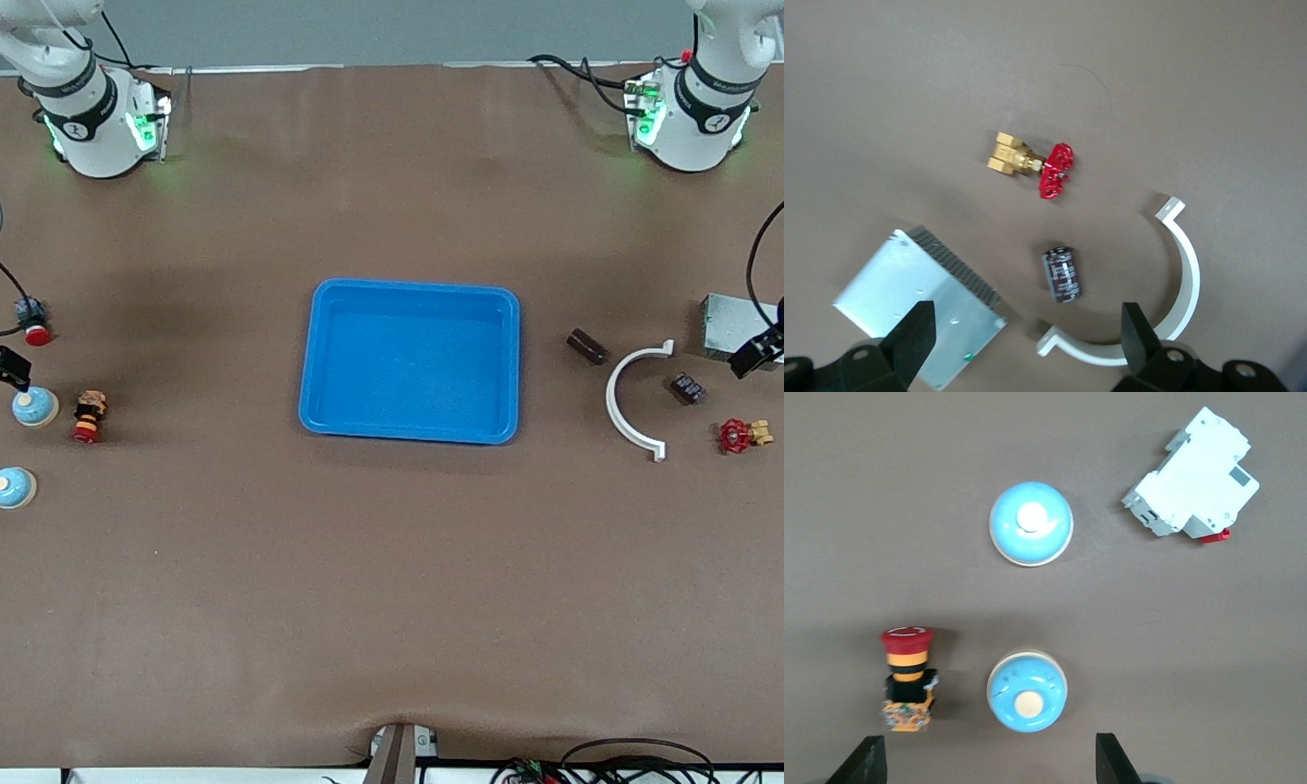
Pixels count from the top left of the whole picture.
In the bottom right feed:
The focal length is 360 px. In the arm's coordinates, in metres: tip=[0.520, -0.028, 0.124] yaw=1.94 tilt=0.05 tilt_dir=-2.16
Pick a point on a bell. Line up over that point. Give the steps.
Bell: at (1028, 693)
Spot straight below the gripper: (1001, 681)
Gap right in the image ≈ 0.020 m
Gap up in the image ≈ -0.008 m
Image right, in the arm's axes = (cos(yaw), sin(yaw)) = (cos(1.94), sin(1.94)) = (-0.361, 0.933)
Image up, in the arm's axes = (-sin(yaw), cos(yaw)) = (-0.933, -0.361)
Move = gap right × image right + gap up × image up = 0.020 × (-0.361, 0.933) + (-0.008) × (-0.933, -0.361) = (0.000, 0.022) m
New position = tip + move = (0.520, -0.028) + (0.000, 0.022) = (0.520, -0.006) m
Distance to move = √(0.000² + 0.022²) = 0.022 m
Lined up before the move (within 0.02 m)? 0.022 ≥ 0.02, so no
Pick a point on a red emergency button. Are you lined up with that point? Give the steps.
Red emergency button: at (908, 680)
Spot straight below the gripper: (1001, 681)
Gap right in the image ≈ -0.071 m
Gap up in the image ≈ -0.001 m
Image right, in the arm's axes = (cos(yaw), sin(yaw)) = (cos(1.94), sin(1.94)) = (-0.361, 0.933)
Image up, in the arm's axes = (-sin(yaw), cos(yaw)) = (-0.933, -0.361)
Move = gap right × image right + gap up × image up = -0.071 × (-0.361, 0.933) + (-0.001) × (-0.933, -0.361) = (0.027, -0.066) m
New position = tip + move = (0.520, -0.028) + (0.027, -0.066) = (0.547, -0.094) m
Distance to move = √(0.027² + (-0.066)²) = 0.071 m
Lined up (within 0.02 m)? 0.071 ≥ 0.02, so no
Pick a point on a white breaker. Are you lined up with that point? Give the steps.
White breaker: at (1192, 475)
Spot straight below the gripper: (1001, 681)
Gap right in the image ≈ 0.134 m
Gap up in the image ≈ 0.146 m
Image right, in the arm's axes = (cos(yaw), sin(yaw)) = (cos(1.94), sin(1.94)) = (-0.361, 0.933)
Image up, in the arm's axes = (-sin(yaw), cos(yaw)) = (-0.933, -0.361)
Move = gap right × image right + gap up × image up = 0.134 × (-0.361, 0.933) + 0.146 × (-0.933, -0.361) = (-0.185, 0.072) m
New position = tip + move = (0.520, -0.028) + (-0.185, 0.072) = (0.335, 0.044) m
Distance to move = √((-0.185)² + 0.072²) = 0.199 m
Lined up (within 0.02 m)? 0.199 ≥ 0.02, so no
